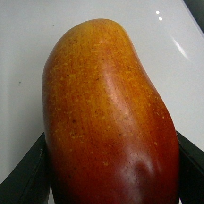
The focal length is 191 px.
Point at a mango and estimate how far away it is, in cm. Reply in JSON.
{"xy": [108, 119], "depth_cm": 6.5}
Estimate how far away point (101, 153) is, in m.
0.063
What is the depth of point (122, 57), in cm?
7.8
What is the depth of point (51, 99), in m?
0.075
